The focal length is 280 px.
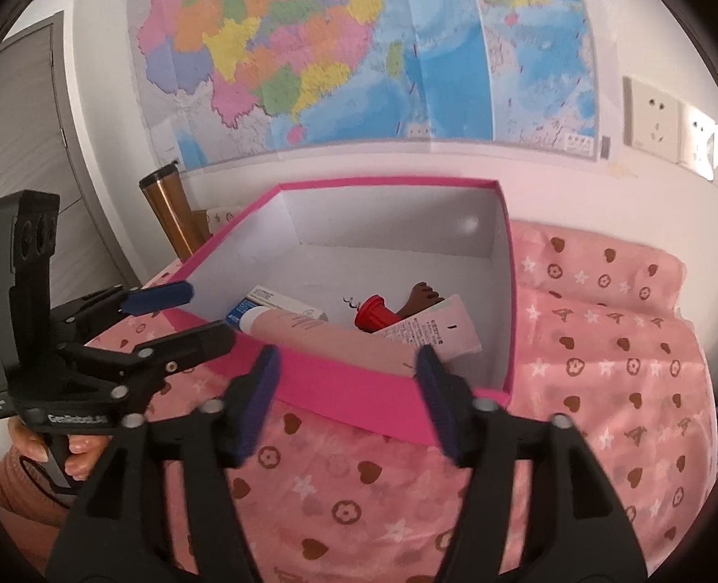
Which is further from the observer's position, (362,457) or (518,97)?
(518,97)

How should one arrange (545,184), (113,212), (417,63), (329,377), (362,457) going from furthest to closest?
1. (113,212)
2. (545,184)
3. (417,63)
4. (362,457)
5. (329,377)

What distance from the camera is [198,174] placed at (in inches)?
20.20

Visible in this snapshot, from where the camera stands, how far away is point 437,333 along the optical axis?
0.203 metres

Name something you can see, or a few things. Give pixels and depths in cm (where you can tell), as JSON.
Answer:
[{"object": "box", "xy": [358, 395], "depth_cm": 15.8}, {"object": "pink patterned cloth", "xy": [609, 359]}]

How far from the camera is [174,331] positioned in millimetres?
330

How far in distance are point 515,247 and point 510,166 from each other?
0.320 feet

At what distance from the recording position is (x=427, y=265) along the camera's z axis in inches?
13.39

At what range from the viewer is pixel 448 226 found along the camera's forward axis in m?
0.321

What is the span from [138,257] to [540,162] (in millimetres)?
1617

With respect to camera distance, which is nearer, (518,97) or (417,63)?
(518,97)

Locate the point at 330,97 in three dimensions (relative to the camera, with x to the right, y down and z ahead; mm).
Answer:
(-35, -253, 304)

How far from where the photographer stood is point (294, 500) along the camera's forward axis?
0.166m

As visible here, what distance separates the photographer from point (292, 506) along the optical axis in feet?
0.529

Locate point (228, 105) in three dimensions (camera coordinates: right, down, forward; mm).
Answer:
(-222, -319, 367)

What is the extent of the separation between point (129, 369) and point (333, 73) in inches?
14.57

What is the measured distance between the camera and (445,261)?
339 millimetres

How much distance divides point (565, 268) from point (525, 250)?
0.194ft
